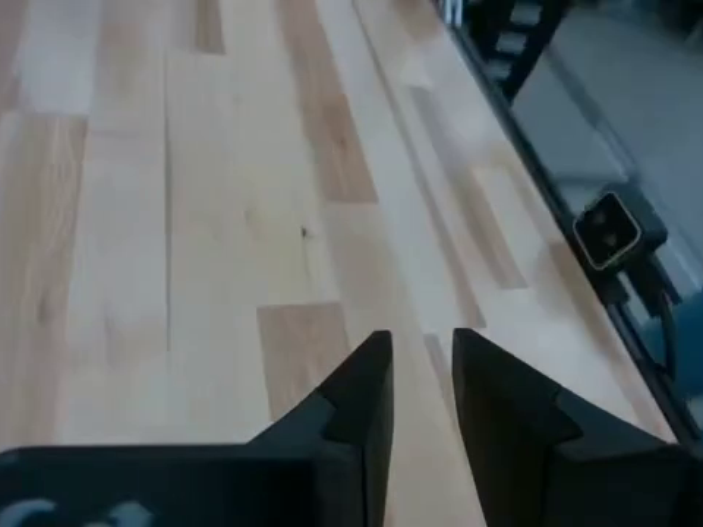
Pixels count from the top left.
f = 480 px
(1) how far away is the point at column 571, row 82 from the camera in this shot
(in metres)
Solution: 1.989 m.
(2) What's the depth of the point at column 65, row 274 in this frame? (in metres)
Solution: 0.246 m.
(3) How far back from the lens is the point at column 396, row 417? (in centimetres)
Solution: 24.1 cm.
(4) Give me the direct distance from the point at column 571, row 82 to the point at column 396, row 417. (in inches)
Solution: 84.9 in.
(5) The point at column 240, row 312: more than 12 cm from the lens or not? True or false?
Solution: True.
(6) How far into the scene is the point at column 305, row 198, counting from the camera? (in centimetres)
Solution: 31.2 cm.
